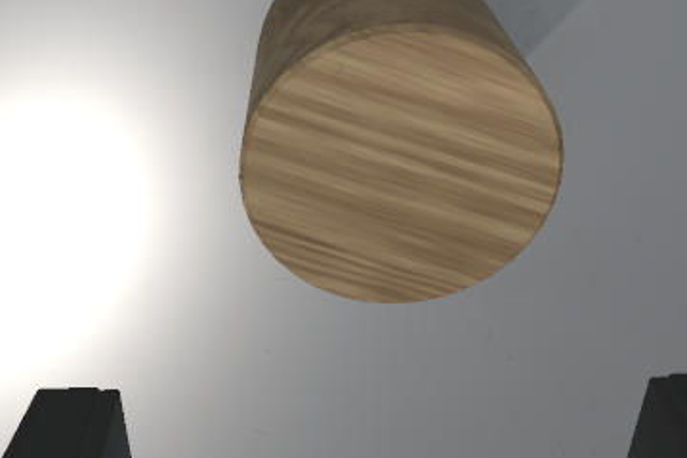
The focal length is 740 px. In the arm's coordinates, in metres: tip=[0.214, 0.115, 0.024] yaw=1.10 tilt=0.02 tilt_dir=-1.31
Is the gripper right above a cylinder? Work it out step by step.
Cylinder: at (394, 130)
Going straight down, the gripper lands at: (357, 188)
Error right in the image ≈ 0.007 m
Error up in the image ≈ 0.013 m
Image right, in the arm's axes = (cos(yaw), sin(yaw)) = (cos(1.10), sin(1.10)) = (0.454, 0.891)
Image up, in the arm's axes = (-sin(yaw), cos(yaw)) = (-0.891, 0.454)
Move = error right × image right + error up × image up = 0.007 × (0.454, 0.891) + 0.013 × (-0.891, 0.454) = (-0.008, 0.012) m
Goal = tip + move = (0.214, 0.115) + (-0.008, 0.012) = (0.206, 0.127) m
Distance to move = √((-0.008)² + 0.012²) = 0.014 m
Lined up (within 0.02 m)? 0.014 < 0.02, so yes
